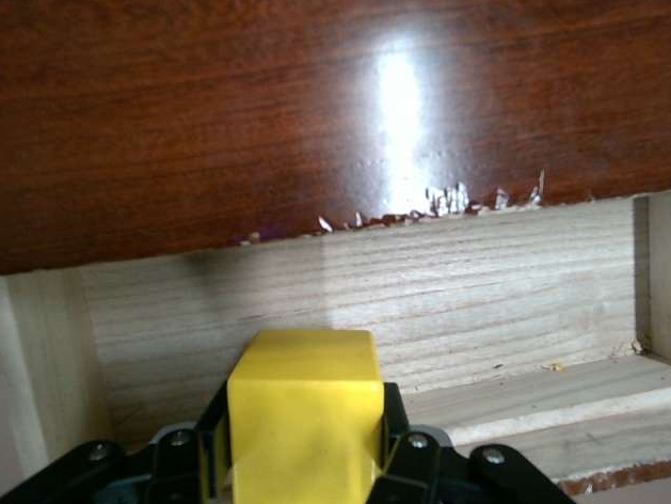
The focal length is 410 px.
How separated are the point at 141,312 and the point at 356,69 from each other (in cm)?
15.6

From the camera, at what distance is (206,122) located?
0.12 meters

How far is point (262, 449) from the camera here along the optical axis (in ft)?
0.42

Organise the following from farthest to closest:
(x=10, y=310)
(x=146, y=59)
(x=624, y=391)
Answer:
1. (x=624, y=391)
2. (x=10, y=310)
3. (x=146, y=59)

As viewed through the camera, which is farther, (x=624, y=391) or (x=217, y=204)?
(x=624, y=391)

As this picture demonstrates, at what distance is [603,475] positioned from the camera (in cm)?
16.5

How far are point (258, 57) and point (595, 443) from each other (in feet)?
0.68

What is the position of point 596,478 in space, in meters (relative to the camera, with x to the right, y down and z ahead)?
(0.107, 0.092, 0.165)

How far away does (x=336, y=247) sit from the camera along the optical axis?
0.21 m

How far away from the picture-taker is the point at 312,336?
16.8cm

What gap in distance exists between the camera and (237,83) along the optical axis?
11.8 centimetres

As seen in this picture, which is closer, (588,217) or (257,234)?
(257,234)

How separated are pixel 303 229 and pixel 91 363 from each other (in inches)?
5.70

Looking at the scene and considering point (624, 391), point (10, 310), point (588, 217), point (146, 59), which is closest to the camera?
point (146, 59)

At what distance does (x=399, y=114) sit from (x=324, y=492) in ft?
0.40

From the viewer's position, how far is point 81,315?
19.5 cm

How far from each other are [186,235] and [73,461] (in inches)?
2.54

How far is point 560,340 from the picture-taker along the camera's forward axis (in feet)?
0.76

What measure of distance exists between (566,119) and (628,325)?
0.17 meters

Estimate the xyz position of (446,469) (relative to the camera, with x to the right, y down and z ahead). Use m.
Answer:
(0.029, 0.058, 0.108)

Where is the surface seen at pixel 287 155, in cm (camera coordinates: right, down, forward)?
(-1.4, -2.8, 12.1)

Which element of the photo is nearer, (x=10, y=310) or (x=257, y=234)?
(x=257, y=234)

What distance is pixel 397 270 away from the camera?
0.22m
